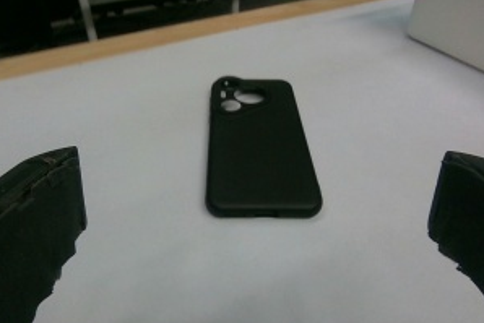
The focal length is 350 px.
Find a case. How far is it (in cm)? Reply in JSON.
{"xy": [262, 150], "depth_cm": 27.0}
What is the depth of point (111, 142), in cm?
29.0
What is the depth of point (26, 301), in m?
0.067
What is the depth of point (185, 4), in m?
2.231
